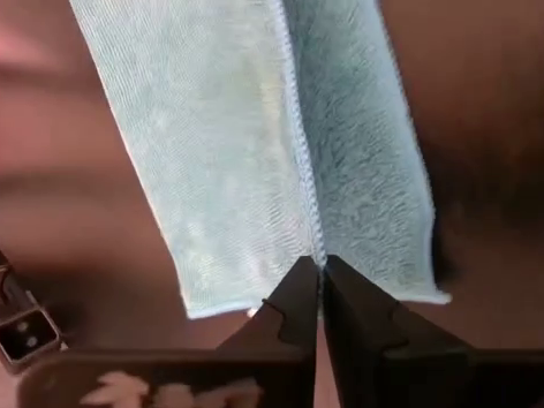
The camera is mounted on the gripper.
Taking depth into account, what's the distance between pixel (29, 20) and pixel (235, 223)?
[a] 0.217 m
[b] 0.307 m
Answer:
[a]
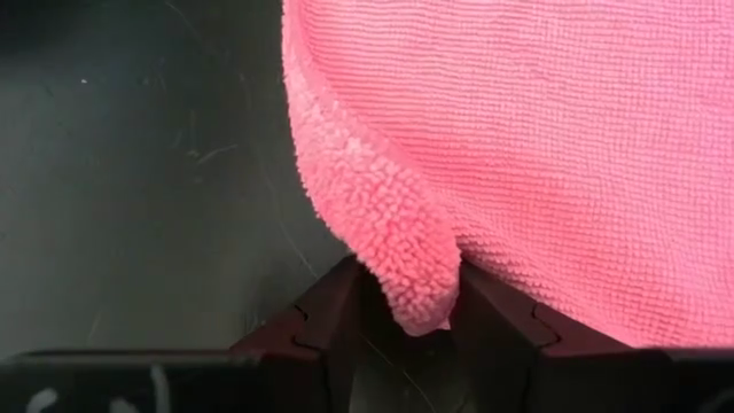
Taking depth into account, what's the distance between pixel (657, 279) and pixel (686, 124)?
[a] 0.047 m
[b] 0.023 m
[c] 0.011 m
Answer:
[a]
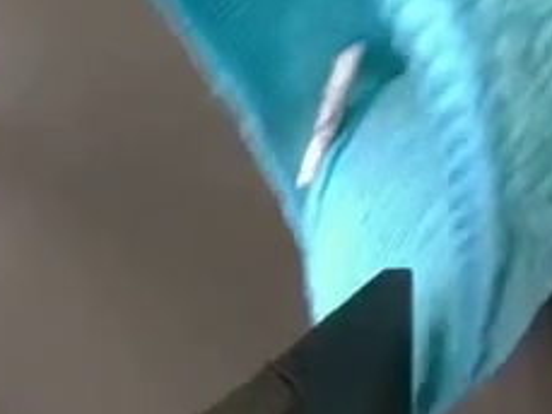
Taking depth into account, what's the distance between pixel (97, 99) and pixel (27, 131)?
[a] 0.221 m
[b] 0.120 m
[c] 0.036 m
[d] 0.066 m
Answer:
[c]
